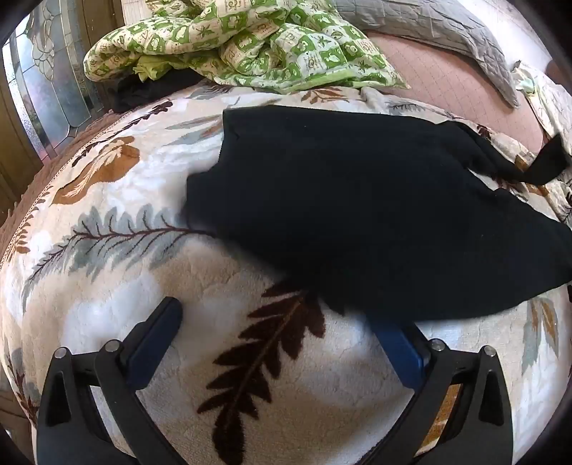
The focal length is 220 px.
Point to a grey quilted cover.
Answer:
(446, 32)

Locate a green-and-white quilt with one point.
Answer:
(242, 39)

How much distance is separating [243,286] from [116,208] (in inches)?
5.31

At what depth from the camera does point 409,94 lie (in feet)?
1.16

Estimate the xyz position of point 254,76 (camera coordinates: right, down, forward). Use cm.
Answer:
(-3.6, -28.0, 32.0)

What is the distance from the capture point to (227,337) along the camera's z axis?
0.310 ft

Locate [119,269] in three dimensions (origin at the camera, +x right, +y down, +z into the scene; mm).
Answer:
(-99, 23, 114)

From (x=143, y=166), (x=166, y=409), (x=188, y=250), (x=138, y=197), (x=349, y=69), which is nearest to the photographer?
(x=166, y=409)

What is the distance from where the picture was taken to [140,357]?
6.3 cm

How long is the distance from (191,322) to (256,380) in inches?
1.67

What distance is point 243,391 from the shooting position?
0.08m

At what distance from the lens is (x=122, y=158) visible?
19.6 centimetres

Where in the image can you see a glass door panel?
(47, 93)

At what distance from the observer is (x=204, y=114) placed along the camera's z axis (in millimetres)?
259

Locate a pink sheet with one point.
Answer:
(446, 81)

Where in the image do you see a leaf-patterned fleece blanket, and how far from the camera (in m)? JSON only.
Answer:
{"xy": [125, 215], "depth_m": 0.146}

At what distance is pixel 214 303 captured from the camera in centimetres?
10.5

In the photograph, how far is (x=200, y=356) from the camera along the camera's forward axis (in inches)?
3.45

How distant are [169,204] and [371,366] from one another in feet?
0.54

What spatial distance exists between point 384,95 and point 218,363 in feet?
1.39

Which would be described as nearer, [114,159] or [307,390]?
[307,390]

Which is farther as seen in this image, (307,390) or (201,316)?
(201,316)
